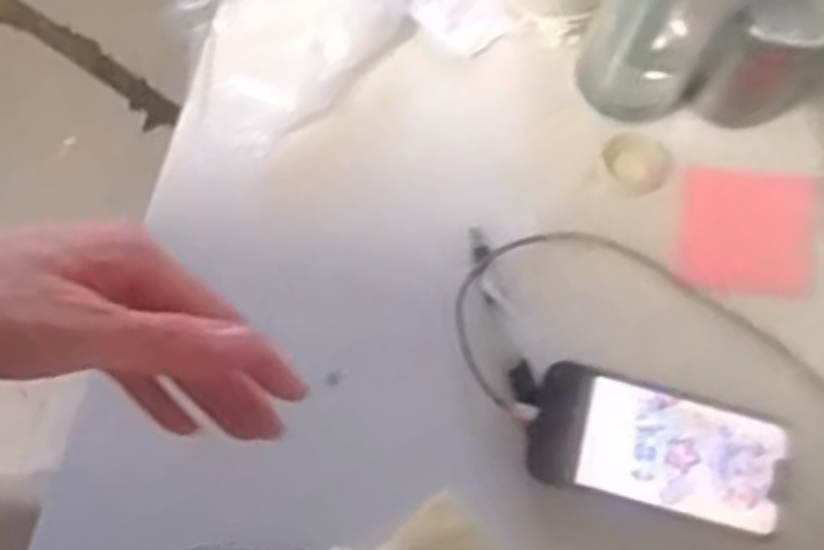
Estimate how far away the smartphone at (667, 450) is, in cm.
60.9
